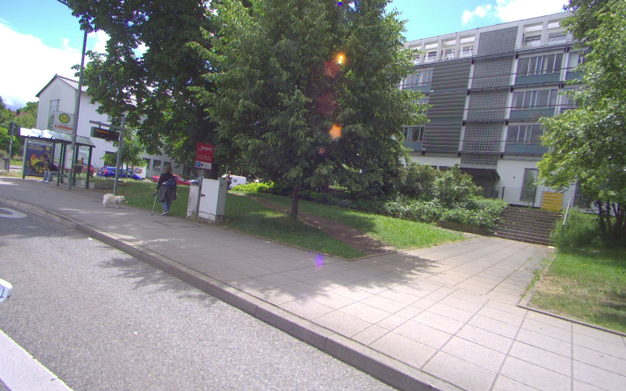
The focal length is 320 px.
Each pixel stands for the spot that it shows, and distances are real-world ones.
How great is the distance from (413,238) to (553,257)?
4.94 metres

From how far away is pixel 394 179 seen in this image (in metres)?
22.4

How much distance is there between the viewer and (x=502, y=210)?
60.1 feet

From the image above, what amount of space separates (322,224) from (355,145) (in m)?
3.60

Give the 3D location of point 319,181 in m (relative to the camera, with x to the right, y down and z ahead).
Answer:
(0.12, -0.56, 8.24)

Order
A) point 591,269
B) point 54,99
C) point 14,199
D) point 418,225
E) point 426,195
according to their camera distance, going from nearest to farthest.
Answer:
point 591,269, point 14,199, point 418,225, point 426,195, point 54,99

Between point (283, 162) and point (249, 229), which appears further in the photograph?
point (249, 229)

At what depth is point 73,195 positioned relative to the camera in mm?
13340

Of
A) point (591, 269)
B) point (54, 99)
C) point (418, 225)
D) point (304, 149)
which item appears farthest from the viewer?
point (54, 99)

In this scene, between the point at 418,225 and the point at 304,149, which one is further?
the point at 418,225

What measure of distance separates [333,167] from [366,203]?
46.1 ft

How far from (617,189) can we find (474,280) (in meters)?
2.75

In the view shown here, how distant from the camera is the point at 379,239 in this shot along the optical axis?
33.2 feet

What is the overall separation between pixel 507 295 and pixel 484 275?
59.1 inches

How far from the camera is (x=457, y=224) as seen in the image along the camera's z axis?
17.4 metres

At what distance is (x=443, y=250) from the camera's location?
32.5ft

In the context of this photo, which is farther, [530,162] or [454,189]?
[530,162]

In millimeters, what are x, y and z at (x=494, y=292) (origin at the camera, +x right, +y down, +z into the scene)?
(3148, 1481, 5629)

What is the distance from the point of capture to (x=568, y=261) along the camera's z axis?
386 inches

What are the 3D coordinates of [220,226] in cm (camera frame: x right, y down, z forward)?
(-278, 64, 950)

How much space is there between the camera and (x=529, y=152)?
2903 cm

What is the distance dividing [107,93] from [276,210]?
13203 mm

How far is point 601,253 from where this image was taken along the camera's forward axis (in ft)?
37.1
